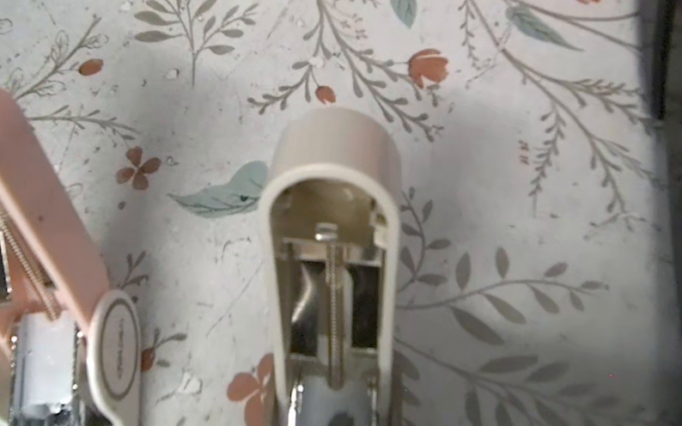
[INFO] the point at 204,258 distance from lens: 15 centimeters
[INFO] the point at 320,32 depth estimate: 17 centimeters
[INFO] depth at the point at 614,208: 15 centimeters
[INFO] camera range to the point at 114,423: 13 centimeters
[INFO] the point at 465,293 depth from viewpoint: 15 centimeters
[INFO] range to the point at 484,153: 16 centimeters
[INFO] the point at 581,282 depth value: 15 centimeters
